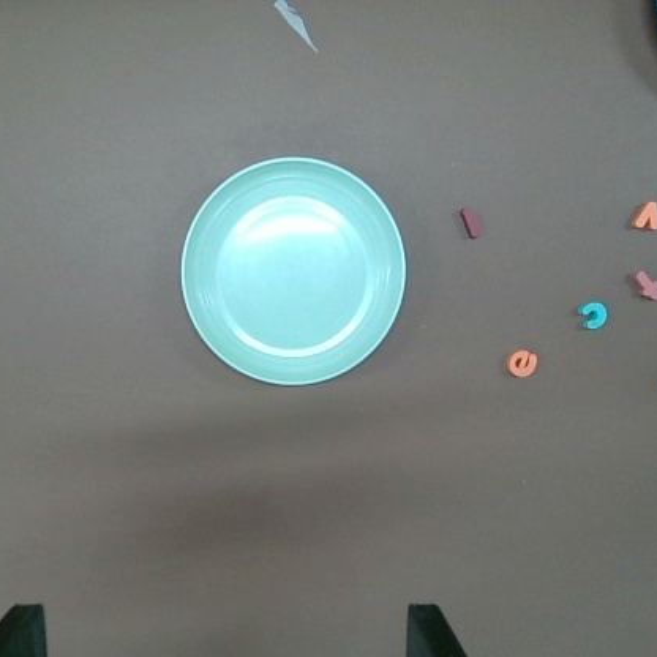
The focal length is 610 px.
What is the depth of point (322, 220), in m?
0.55
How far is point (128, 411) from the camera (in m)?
0.58
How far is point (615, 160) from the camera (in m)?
0.55
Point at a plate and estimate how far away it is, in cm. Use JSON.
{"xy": [291, 259], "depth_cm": 55.4}
